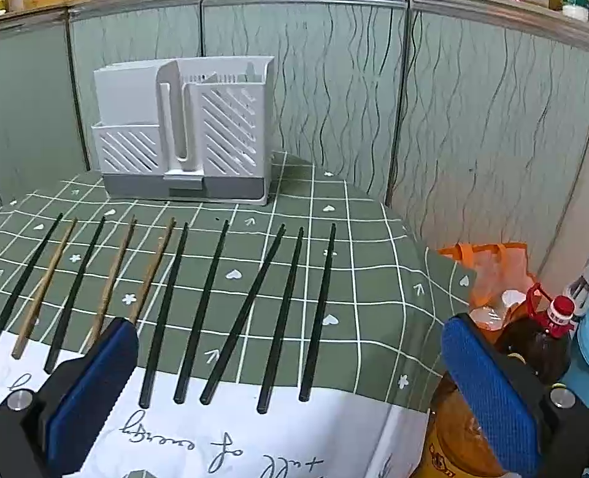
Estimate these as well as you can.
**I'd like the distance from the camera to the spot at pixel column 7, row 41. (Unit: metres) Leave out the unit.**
0.629

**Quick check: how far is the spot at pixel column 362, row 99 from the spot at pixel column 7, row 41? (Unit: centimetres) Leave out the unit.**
87.7

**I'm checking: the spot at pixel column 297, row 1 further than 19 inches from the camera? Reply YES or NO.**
YES

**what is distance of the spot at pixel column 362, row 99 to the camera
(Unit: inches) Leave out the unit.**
29.0

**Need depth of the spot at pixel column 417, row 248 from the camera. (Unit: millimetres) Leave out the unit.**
424

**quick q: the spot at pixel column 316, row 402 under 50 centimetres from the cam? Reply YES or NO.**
YES

